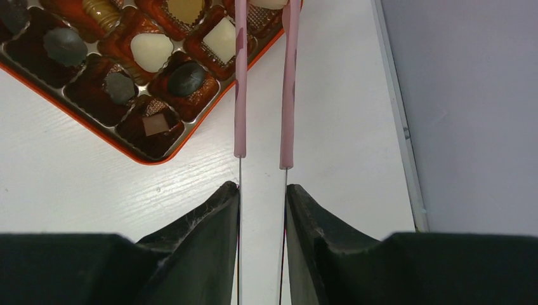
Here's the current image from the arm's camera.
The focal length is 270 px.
- how big is the chocolate chunk at (187, 77) lengthwise
Give it in metres.
= 0.033
- What's the depth to the chocolate chunk at (187, 77)? Give it in metres.
= 0.230
